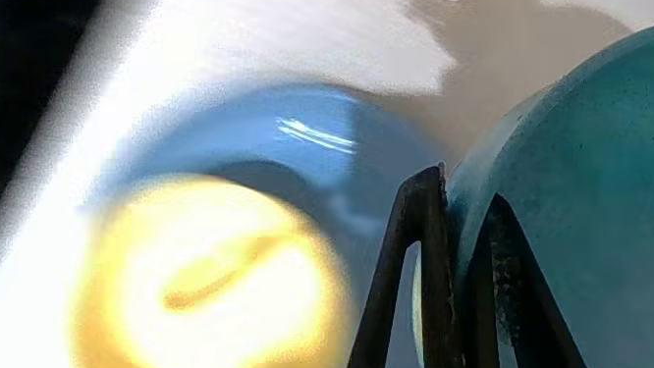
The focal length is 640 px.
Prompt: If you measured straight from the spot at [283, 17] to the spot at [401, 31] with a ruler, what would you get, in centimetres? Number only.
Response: 6.5

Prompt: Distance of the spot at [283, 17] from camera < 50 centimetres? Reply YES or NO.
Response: YES

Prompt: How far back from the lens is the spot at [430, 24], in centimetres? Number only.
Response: 35.9

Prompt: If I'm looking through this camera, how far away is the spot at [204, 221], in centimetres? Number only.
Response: 29.6

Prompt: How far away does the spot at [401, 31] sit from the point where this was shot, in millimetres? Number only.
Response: 358

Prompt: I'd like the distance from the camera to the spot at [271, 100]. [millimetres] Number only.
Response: 335

